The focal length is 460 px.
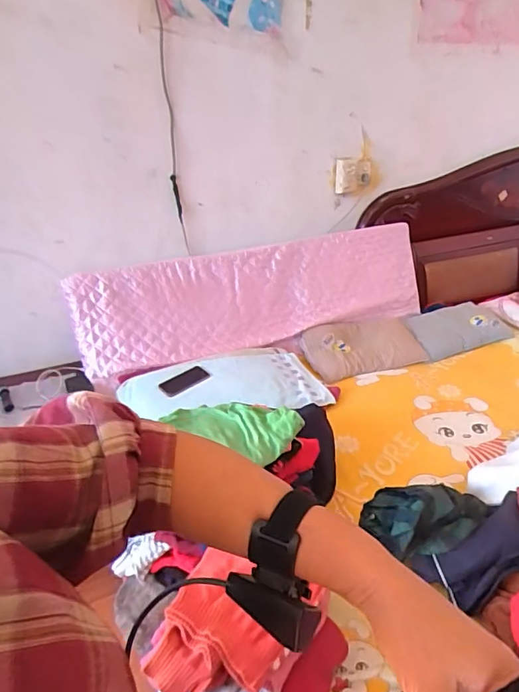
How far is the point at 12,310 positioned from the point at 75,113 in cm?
70.6

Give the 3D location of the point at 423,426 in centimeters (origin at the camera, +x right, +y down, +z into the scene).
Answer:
(51.6, 25.4, 146.0)

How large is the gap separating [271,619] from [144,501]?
4.96 inches

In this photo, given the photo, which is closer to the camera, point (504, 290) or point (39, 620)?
point (39, 620)

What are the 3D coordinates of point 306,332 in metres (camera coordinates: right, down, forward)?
(0.190, -0.055, 1.881)

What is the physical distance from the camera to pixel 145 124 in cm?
165.5

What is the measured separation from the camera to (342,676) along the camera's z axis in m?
0.817

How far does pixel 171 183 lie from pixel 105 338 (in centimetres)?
62.8

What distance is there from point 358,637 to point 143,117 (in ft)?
5.505

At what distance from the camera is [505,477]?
1.069m

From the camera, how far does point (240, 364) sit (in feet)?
5.328

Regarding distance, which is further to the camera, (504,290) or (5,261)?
(504,290)

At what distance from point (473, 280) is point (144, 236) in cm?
168.2

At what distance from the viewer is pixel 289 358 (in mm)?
1790

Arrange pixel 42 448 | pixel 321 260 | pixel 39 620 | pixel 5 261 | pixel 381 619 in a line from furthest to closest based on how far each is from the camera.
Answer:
pixel 321 260, pixel 5 261, pixel 42 448, pixel 381 619, pixel 39 620

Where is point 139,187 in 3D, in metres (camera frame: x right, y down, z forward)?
(-0.445, -0.588, 1.720)

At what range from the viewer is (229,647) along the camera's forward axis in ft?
2.311

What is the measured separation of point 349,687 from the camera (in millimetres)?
803

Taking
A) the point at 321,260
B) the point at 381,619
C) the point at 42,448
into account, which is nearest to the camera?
the point at 381,619

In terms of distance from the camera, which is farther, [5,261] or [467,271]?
[467,271]

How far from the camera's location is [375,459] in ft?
4.278

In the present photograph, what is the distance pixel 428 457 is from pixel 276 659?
2.525 feet

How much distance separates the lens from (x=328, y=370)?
1825mm
